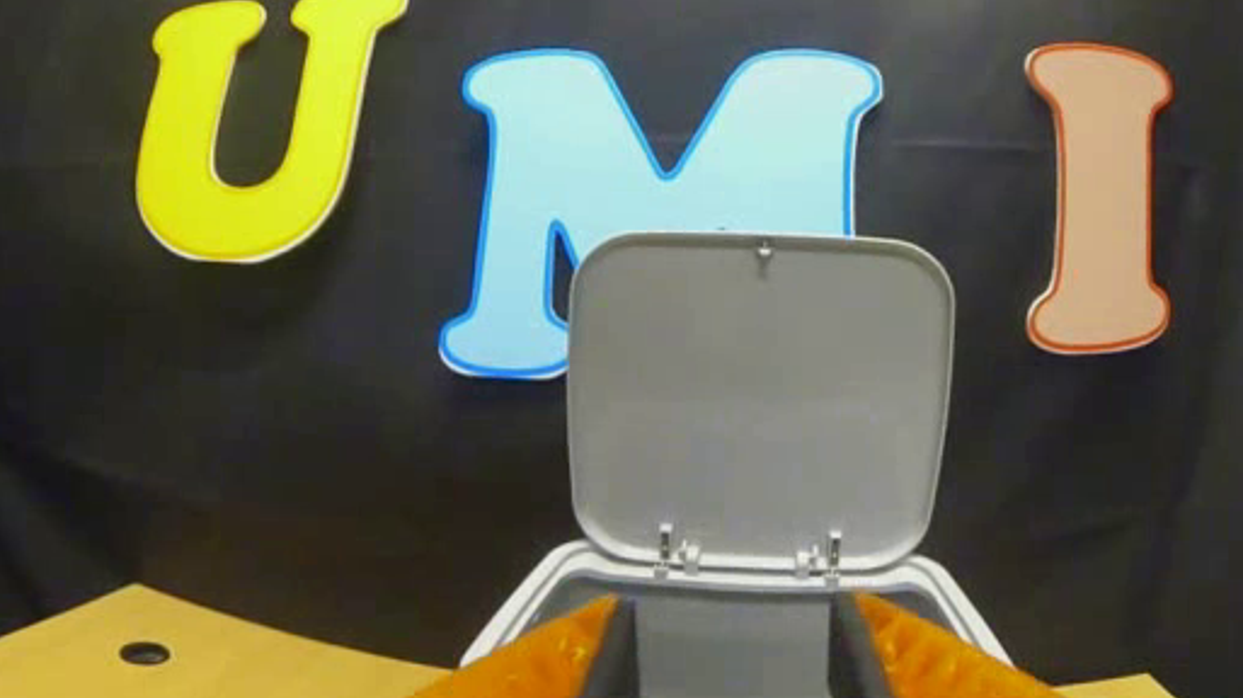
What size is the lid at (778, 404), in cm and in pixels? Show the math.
Physical size ~ 19.2 cm
Opposite edges: (569, 397), (946, 410)
Size in the image = sqrt((946 - 569)**2 + (410 - 397)**2) = 377 px
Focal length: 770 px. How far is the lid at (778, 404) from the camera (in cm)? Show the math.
Depth = focal length * physical size / size in the image = 770 * 19.2 / 377 = 39.2 cm
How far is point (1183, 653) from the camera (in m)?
0.608
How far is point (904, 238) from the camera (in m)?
0.587
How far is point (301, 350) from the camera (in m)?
0.598
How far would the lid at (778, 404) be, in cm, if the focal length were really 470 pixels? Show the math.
Depth = focal length * physical size / size in the image = 470 * 19.2 / 377 = 23.9 cm
